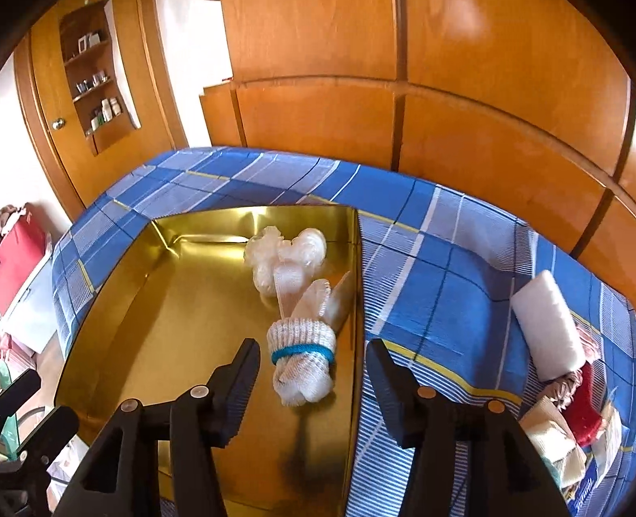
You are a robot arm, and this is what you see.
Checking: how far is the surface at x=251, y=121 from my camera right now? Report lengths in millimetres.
507 mm
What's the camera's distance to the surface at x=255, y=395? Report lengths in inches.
6.8 in
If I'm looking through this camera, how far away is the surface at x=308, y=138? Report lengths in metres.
0.466 m
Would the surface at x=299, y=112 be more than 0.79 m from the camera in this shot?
no
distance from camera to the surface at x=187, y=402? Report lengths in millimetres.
64 mm
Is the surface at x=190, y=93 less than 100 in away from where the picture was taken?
yes
